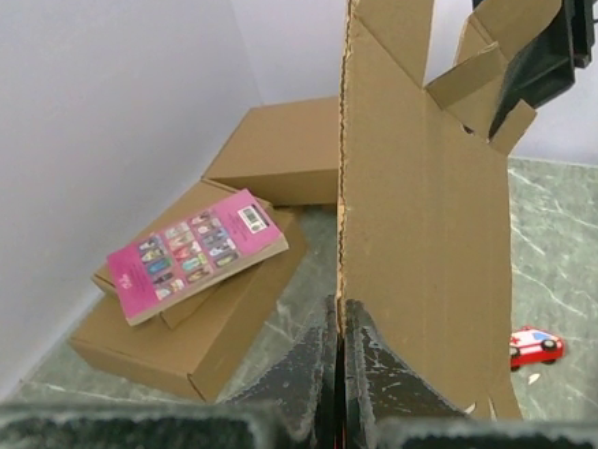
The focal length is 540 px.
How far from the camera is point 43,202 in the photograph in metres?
0.705

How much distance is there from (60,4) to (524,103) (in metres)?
0.569

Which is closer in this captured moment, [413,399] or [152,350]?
[413,399]

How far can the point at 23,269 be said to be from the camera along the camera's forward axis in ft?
2.294

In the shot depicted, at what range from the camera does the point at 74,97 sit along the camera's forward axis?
716 mm

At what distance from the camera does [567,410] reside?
50.5 cm

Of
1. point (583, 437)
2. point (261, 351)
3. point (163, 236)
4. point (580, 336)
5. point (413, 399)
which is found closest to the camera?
point (583, 437)

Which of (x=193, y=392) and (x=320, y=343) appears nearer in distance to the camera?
(x=320, y=343)

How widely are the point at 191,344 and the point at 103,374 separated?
0.156m

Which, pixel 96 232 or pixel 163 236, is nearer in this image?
pixel 163 236

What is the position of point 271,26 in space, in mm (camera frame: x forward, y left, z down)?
(922, 46, -334)

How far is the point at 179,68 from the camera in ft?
2.818

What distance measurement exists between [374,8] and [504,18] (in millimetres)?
150

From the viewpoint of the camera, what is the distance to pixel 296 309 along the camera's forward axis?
26.96 inches

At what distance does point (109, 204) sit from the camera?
2.606ft

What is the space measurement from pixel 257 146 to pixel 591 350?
514 millimetres

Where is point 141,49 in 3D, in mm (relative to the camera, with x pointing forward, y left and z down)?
(791, 223, -248)

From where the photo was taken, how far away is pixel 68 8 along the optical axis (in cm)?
68.7

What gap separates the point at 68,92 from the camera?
27.91 inches

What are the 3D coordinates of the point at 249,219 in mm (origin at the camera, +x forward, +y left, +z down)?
(679, 61, -6)

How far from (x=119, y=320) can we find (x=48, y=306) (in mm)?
143

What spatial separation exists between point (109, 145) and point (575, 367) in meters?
0.659

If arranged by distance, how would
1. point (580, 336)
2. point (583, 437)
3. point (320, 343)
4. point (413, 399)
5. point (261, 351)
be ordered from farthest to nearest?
1. point (261, 351)
2. point (580, 336)
3. point (320, 343)
4. point (413, 399)
5. point (583, 437)
